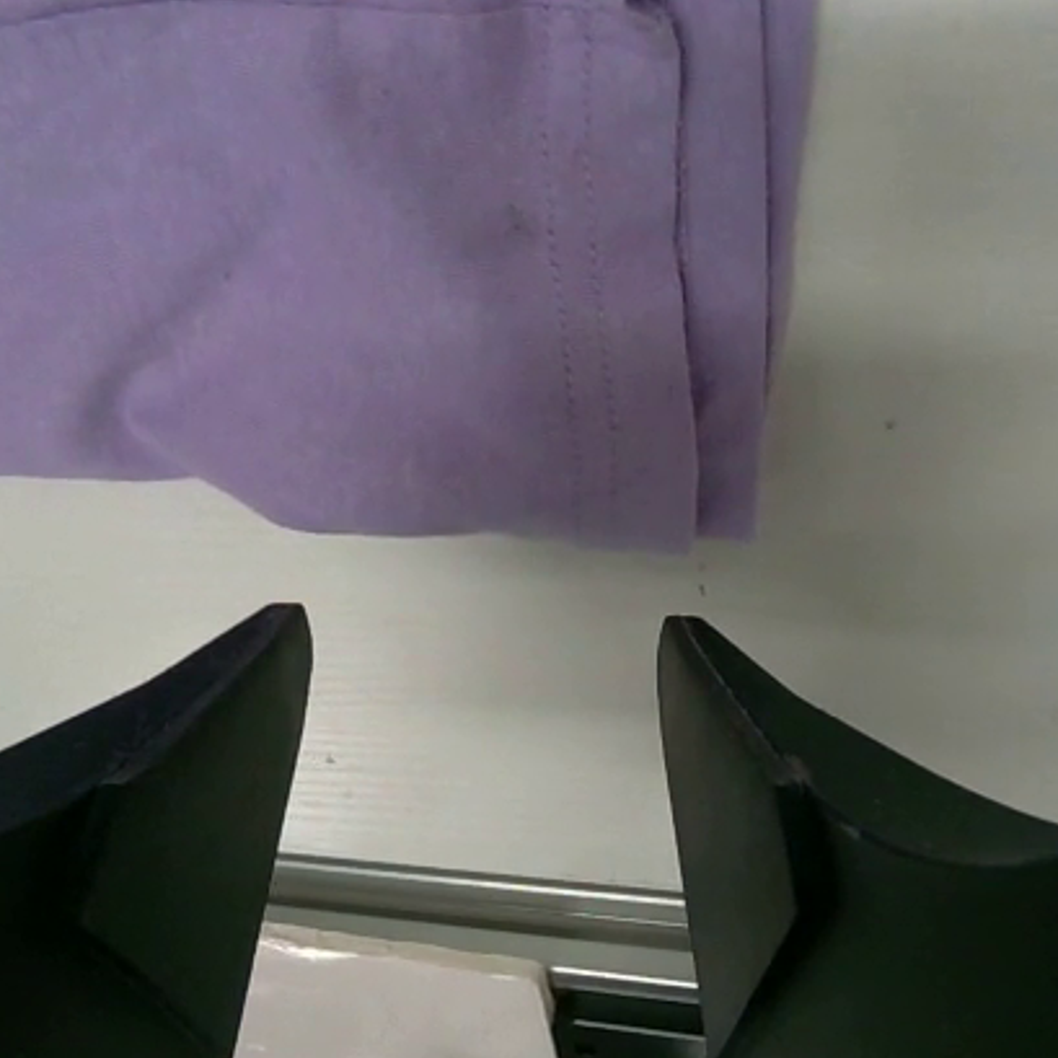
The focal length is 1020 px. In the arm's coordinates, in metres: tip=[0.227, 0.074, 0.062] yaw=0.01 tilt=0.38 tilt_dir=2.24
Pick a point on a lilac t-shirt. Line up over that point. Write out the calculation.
Lilac t-shirt: at (363, 210)
Where the gripper would land: (549, 483)
Error right in the image ≈ -0.033 m
Error up in the image ≈ 0.047 m
Image right, in the arm's axes = (cos(yaw), sin(yaw)) = (cos(0.01), sin(0.01)) = (1.000, 0.010)
Image up, in the arm's axes = (-sin(yaw), cos(yaw)) = (-0.010, 1.000)
Move = error right × image right + error up × image up = -0.033 × (1.000, 0.010) + 0.047 × (-0.010, 1.000) = (-0.033, 0.047) m
Goal = tip + move = (0.227, 0.074) + (-0.033, 0.047) = (0.194, 0.121) m
Distance to move = √((-0.033)² + 0.047²) = 0.057 m
Lined up already (within 0.02 m)? 0.057 ≥ 0.02, so no
